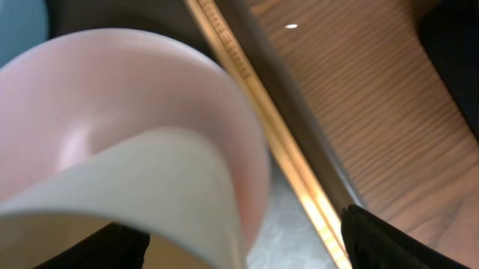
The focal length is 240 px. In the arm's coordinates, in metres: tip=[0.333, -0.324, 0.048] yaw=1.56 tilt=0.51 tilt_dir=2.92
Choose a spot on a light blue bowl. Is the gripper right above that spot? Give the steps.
Light blue bowl: at (24, 15)
Going straight down, the gripper lands at: (232, 202)
Error right in the image ≈ -0.114 m
Error up in the image ≈ 0.100 m
Image right, in the arm's axes = (cos(yaw), sin(yaw)) = (cos(1.56), sin(1.56)) = (0.011, 1.000)
Image up, in the arm's axes = (-sin(yaw), cos(yaw)) = (-1.000, 0.011)
Move = error right · image right + error up · image up = -0.114 · (0.011, 1.000) + 0.100 · (-1.000, 0.011) = (-0.101, -0.113) m
Goal = tip + move = (0.333, -0.324) + (-0.101, -0.113) = (0.232, -0.437) m
Distance to move = √((-0.101)² + (-0.113)²) = 0.152 m
Lined up (within 0.02 m)? 0.152 ≥ 0.02, so no
